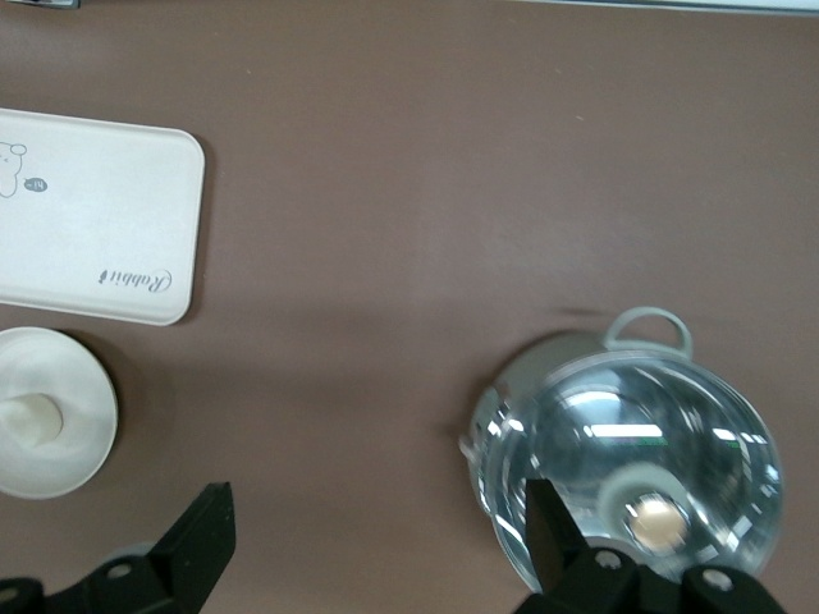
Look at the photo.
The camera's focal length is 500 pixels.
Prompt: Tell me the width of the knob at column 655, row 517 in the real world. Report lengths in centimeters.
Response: 3.9

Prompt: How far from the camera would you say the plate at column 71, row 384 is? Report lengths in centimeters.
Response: 57.3

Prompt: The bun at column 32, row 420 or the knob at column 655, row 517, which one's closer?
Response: knob

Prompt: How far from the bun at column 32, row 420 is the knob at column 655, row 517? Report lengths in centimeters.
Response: 63.8

